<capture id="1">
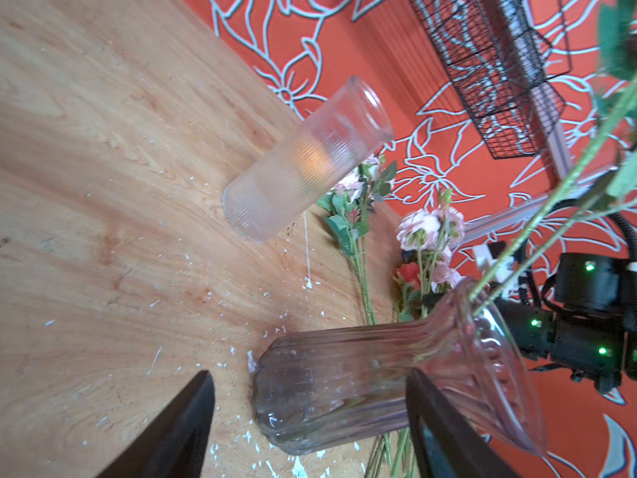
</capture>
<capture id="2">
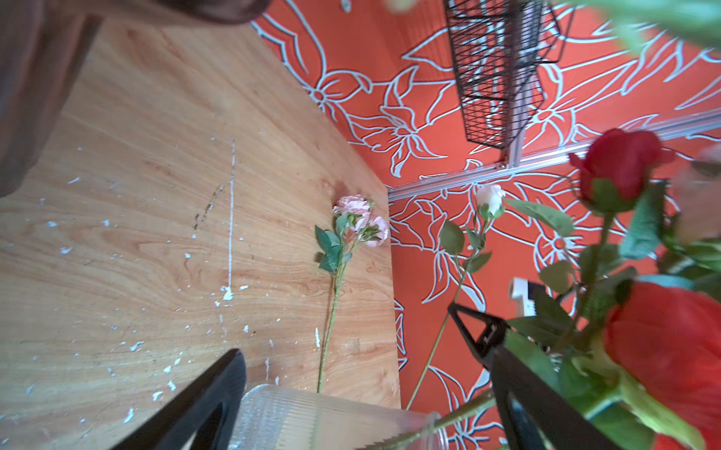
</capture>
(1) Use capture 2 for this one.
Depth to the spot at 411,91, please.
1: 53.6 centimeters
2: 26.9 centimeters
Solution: 1
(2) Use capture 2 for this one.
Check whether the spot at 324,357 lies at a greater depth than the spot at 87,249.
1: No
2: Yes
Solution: 2
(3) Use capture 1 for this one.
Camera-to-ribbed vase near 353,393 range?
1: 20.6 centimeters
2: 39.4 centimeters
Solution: 1
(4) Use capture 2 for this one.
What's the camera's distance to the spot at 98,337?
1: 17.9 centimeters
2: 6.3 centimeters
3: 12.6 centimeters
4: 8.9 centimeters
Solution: 1
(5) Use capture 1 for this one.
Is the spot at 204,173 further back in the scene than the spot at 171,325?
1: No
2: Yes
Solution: 2
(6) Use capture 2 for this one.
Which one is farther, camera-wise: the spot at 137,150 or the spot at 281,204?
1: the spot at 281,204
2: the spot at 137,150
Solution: 1
